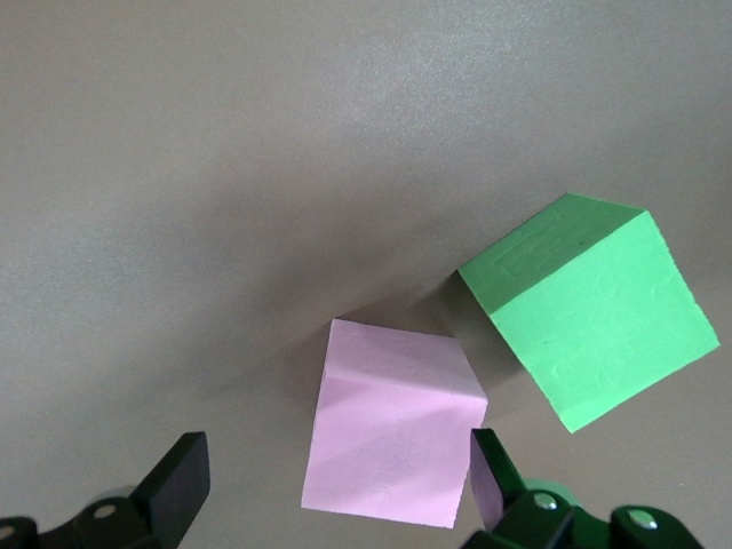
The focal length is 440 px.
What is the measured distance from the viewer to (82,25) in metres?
0.178

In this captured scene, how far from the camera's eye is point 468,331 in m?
0.215

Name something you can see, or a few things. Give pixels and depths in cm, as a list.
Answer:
- green block [589, 310]: 15.1 cm
- pink block [395, 424]: 16.5 cm

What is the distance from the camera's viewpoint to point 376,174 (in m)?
0.194

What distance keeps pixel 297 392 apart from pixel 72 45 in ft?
0.595

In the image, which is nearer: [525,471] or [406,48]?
[406,48]

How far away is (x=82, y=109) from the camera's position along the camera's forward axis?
186 millimetres

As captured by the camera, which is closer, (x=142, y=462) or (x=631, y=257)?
(x=631, y=257)

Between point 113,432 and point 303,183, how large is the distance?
0.166m

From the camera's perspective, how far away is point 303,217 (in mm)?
199

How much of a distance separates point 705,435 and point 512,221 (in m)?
0.158

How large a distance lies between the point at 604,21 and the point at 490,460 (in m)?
0.174

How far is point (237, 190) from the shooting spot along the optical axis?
0.643 ft

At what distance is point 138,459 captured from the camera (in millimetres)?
235

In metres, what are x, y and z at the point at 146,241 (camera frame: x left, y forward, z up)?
(0.102, 0.202, 0.016)

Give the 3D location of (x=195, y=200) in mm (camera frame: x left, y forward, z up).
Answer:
(78, 197, 34)

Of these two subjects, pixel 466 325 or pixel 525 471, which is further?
pixel 525 471

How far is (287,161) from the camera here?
192 millimetres
